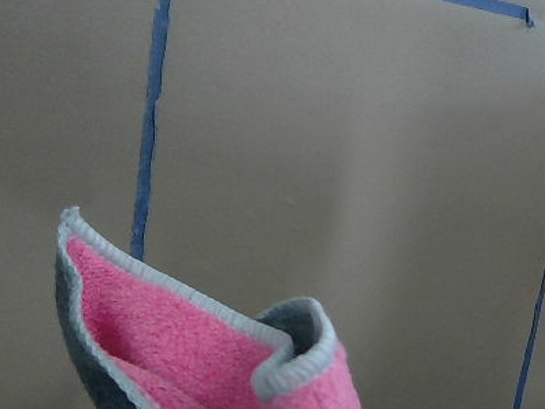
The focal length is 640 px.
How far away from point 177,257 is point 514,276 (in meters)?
0.33

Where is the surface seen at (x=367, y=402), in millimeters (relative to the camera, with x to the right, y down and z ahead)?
(79, 164, 528)

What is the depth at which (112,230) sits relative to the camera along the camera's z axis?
398 millimetres

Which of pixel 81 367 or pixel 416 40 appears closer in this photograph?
pixel 81 367

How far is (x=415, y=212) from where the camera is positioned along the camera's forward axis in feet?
1.67

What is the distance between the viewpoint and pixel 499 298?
577 millimetres

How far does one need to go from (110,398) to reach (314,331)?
0.208 feet

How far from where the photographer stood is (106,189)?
39.0 centimetres

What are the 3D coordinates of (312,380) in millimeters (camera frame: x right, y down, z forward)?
(10, 45, 164)

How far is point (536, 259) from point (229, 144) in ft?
1.09

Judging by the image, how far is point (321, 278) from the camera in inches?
18.91

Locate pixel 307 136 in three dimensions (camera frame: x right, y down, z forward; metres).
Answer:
(0.025, -0.048, 0.448)

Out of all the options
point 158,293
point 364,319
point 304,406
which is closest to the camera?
point 304,406

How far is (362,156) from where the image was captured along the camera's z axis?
0.47 metres

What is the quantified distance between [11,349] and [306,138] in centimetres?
23.3

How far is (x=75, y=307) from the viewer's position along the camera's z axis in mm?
224

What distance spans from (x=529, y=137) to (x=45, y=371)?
0.43 m

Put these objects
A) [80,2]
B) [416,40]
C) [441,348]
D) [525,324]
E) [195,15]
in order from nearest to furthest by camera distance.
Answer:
[80,2], [195,15], [416,40], [441,348], [525,324]

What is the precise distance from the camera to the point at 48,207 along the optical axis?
14.85 inches

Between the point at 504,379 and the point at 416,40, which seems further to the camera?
the point at 504,379

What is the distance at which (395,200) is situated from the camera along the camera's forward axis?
0.50 meters

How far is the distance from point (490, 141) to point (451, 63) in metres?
0.08

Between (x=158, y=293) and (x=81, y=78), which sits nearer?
(x=158, y=293)
